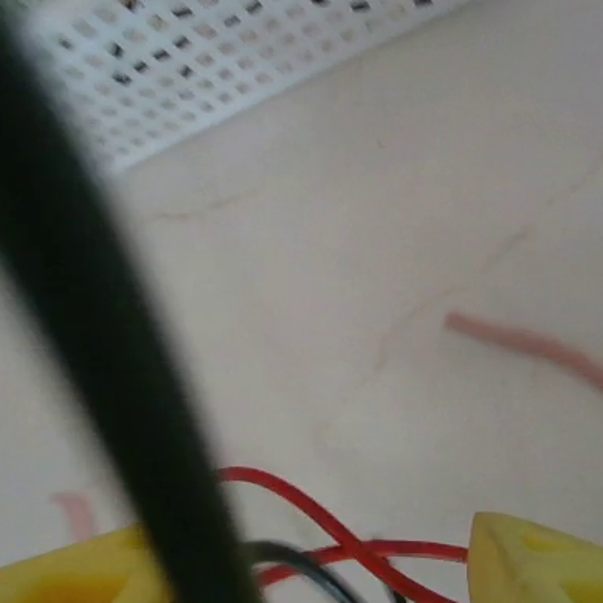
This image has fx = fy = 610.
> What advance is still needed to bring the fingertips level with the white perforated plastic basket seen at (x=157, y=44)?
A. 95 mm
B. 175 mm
B.
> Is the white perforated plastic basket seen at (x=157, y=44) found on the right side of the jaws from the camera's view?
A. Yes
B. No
B.
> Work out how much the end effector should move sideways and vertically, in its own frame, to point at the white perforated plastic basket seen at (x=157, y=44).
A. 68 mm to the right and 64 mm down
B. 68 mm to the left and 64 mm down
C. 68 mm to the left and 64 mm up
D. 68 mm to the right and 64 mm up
C.
